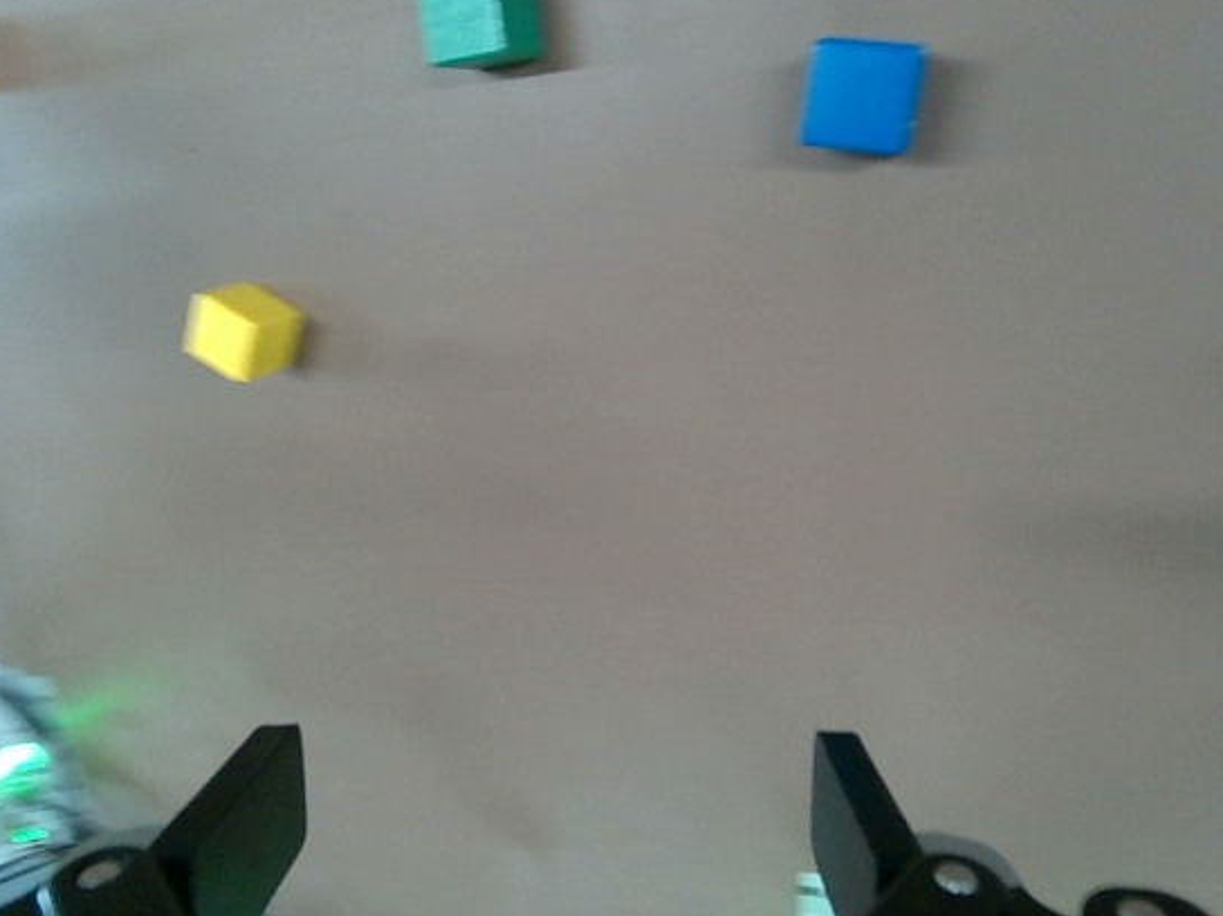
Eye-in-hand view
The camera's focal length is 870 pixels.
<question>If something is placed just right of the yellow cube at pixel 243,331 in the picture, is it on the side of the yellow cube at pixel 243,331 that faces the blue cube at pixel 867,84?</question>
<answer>yes</answer>
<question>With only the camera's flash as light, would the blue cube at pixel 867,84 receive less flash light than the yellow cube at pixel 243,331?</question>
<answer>no</answer>
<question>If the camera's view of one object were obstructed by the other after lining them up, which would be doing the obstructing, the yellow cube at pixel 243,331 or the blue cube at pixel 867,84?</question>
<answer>the blue cube</answer>
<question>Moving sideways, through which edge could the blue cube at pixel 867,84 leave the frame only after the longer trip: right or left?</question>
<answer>left</answer>
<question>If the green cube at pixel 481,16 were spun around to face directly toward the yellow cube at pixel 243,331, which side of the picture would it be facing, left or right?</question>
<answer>left</answer>
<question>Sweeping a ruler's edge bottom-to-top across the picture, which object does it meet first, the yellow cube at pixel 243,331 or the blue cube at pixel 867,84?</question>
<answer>the yellow cube</answer>
